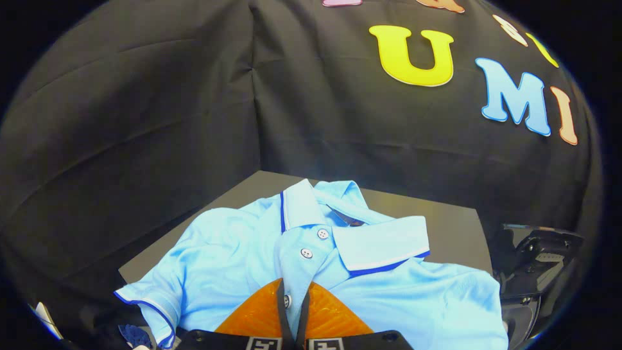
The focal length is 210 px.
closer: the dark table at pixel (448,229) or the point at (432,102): the dark table at pixel (448,229)
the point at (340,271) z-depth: 16 cm
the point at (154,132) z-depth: 54 cm
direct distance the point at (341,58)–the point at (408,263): 81 cm
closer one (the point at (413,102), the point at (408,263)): the point at (408,263)
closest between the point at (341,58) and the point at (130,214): the point at (130,214)
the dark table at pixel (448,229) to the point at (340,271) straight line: 19 cm
